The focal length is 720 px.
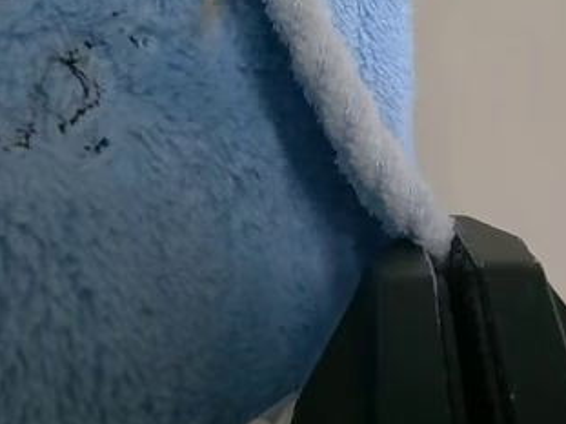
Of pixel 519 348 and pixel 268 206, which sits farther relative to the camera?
pixel 268 206

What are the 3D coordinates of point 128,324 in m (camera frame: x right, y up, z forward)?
(-0.016, -0.012, 0.079)

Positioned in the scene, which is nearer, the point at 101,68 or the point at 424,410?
the point at 424,410

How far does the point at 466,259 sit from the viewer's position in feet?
0.252

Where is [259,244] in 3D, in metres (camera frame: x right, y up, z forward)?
(-0.003, -0.004, 0.089)

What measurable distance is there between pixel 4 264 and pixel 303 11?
4.6cm

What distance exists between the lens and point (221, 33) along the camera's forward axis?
90 millimetres

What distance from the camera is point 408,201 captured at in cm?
9.0

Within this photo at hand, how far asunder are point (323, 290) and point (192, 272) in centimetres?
1.9

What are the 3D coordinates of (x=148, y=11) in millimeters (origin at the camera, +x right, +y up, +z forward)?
(-15, 23, 86)

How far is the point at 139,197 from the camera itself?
0.270 feet

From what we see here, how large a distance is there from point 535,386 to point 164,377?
0.040m

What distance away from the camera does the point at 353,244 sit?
0.313ft

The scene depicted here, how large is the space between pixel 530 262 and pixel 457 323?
0.011 meters

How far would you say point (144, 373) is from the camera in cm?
8.0

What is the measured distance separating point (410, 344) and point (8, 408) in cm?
3.9

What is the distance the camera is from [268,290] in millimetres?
90

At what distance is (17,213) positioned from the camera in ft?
0.247

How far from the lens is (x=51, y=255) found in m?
0.076
